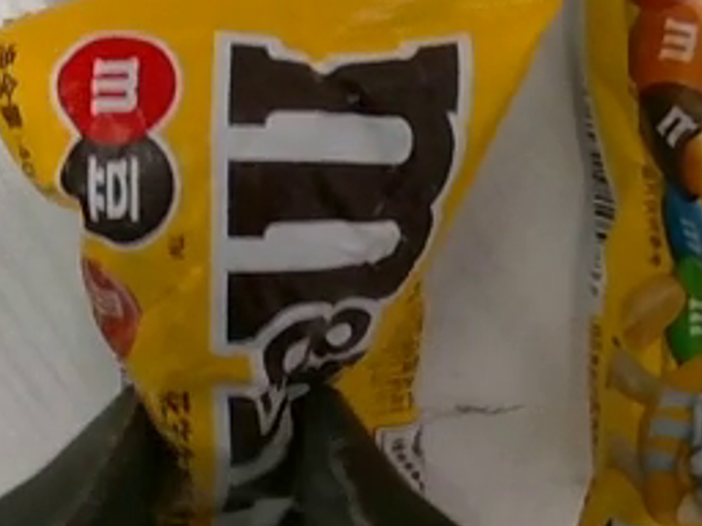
Between the spot at pixel x=607, y=324 and the spot at pixel x=352, y=50, the greater distance from the camera belongs to the spot at pixel x=607, y=324.
Relative to the camera, the spot at pixel x=264, y=362 sits at a depth of 12 centimetres.
From the camera's viewpoint, the farther of the spot at pixel x=552, y=406 and the spot at pixel x=53, y=469 is the spot at pixel x=552, y=406.
Measured in 3D, the distance from the spot at pixel x=552, y=406 to the spot at pixel x=250, y=146 is 7 centimetres.
